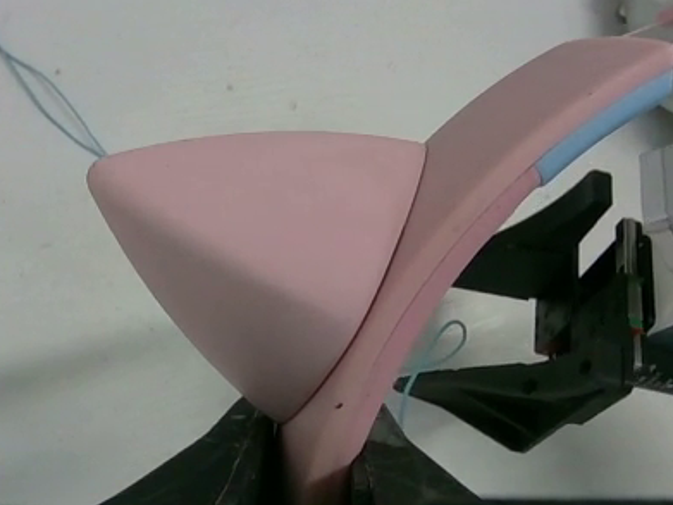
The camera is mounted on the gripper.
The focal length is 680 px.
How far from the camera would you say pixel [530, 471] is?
Estimated at 45.6 centimetres.
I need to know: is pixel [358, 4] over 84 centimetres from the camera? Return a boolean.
False
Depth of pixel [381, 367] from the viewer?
Looks like 9.3 centimetres.
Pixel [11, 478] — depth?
Roughly 35.1 centimetres.
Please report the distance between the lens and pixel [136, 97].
43.1 centimetres or so.
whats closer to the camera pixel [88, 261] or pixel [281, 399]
It's pixel [281, 399].
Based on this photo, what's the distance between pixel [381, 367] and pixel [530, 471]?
Estimated: 40.8 centimetres.
